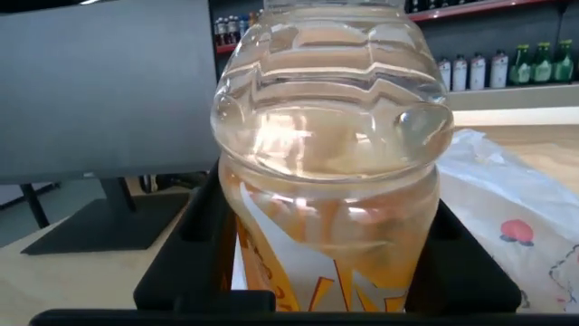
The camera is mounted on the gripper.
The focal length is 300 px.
- estimated 3D distance, the point at (564, 131) to the point at (538, 289): 234 mm
- the point at (538, 289) camera depth: 283 mm
- depth of the point at (530, 100): 347 mm
- the point at (123, 141) distance to camera: 503 mm
- the point at (564, 131) distance from lens: 395 mm
